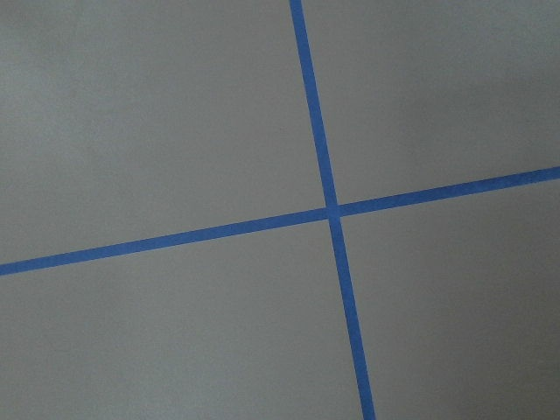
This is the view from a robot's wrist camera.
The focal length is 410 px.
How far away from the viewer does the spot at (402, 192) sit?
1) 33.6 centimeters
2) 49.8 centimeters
1)
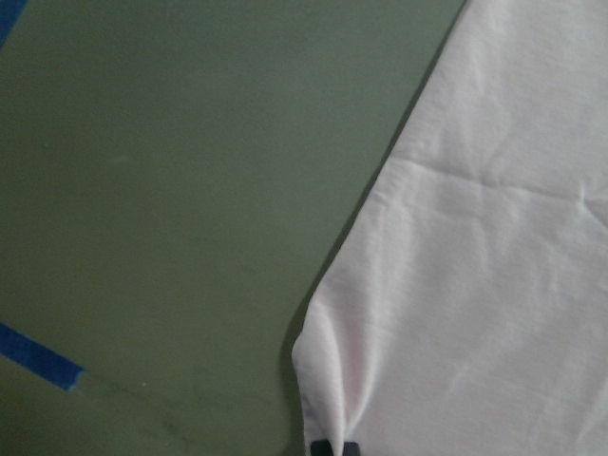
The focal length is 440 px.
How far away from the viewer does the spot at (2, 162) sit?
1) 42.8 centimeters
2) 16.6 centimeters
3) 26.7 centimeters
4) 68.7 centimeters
2)
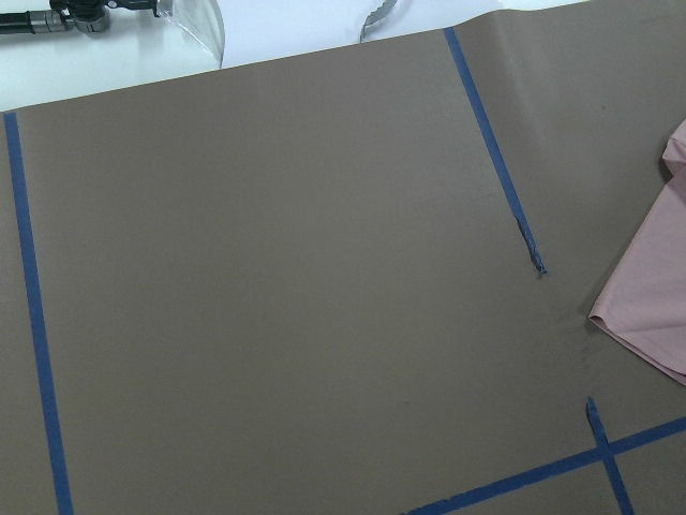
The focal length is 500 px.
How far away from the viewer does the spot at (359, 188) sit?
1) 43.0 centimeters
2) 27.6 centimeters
1)
